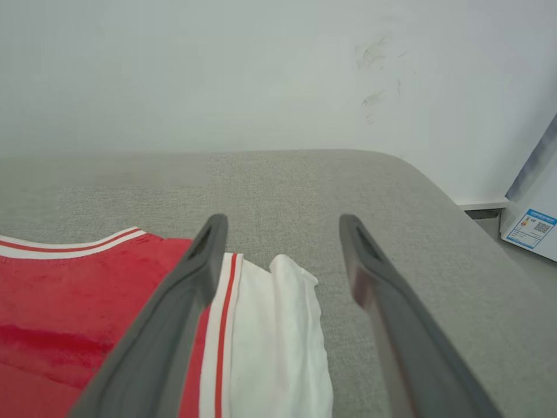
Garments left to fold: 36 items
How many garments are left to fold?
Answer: 36 items
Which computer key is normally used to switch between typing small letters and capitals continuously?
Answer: The Caps Lock key
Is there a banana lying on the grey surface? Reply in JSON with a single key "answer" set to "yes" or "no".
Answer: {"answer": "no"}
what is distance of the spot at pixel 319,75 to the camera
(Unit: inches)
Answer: 21.2 inches.
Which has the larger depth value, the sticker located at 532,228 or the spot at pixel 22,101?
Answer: The sticker located at 532,228 is more distant.
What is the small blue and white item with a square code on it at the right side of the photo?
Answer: It is a label stuck on a white object.
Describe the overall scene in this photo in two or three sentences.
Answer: A red and white piece of fabric, which looks like a garment, lies on a grey surface in front of a plain pale wall. Two dark gripper fingers reach in from the bottom of the view. At the right edge there is a white object with a blue and white label.
